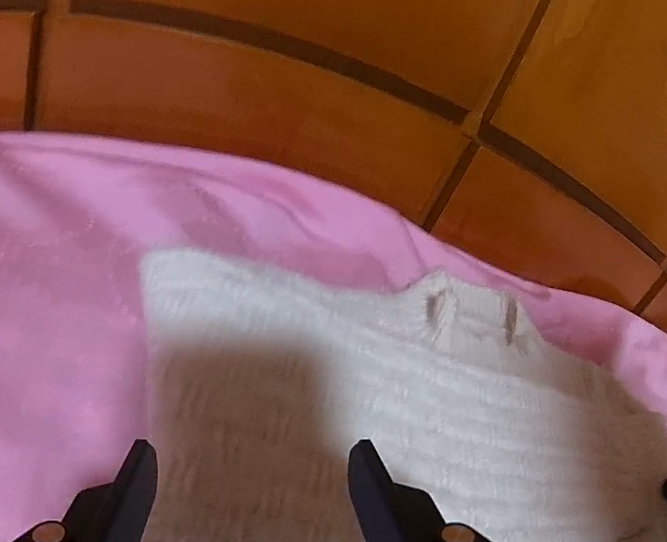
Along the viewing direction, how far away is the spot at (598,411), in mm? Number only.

280

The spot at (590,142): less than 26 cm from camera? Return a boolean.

false

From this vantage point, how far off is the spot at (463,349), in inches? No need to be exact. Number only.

11

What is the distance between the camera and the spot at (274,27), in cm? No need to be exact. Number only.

30

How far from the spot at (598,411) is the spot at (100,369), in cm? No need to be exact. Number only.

33

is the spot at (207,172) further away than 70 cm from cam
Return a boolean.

false

